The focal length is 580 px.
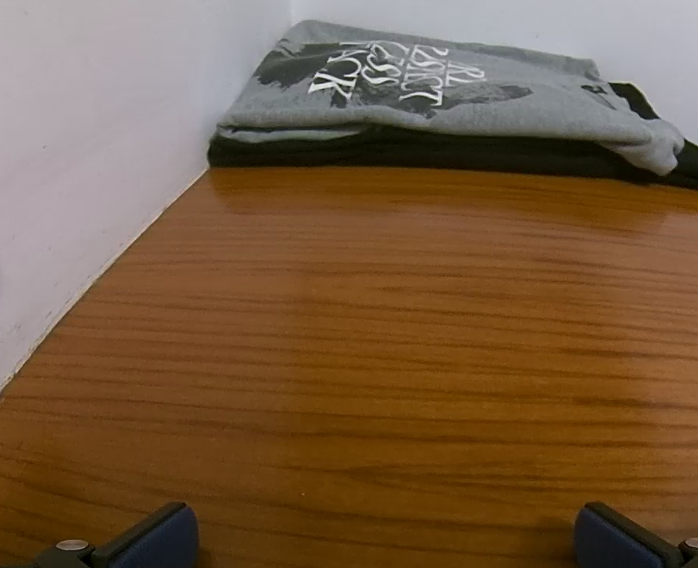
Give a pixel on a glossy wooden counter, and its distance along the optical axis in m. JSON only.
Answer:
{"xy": [450, 345], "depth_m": 0.207}

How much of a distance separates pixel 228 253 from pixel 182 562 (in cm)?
18.9

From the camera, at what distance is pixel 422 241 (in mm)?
286

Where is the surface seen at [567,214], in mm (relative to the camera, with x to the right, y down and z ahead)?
(121, -42, 310)

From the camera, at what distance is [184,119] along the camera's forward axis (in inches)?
13.60

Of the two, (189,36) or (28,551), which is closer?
(28,551)

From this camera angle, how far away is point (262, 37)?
0.495 metres

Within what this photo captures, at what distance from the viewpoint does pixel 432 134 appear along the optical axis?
0.384 meters

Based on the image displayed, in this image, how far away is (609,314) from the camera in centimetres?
21.9

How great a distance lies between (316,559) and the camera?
131mm

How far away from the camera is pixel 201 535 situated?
138 millimetres

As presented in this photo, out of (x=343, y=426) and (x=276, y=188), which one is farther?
(x=276, y=188)

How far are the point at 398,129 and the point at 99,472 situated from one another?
1.001ft

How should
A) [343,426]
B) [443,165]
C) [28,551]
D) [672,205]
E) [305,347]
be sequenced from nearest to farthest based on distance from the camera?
[28,551] → [343,426] → [305,347] → [672,205] → [443,165]

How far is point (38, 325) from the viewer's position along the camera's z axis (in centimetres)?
21.8

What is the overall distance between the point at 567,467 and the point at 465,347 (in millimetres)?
64

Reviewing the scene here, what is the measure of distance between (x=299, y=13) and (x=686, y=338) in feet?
1.878

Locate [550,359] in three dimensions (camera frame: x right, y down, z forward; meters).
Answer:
(0.071, 0.026, 0.195)
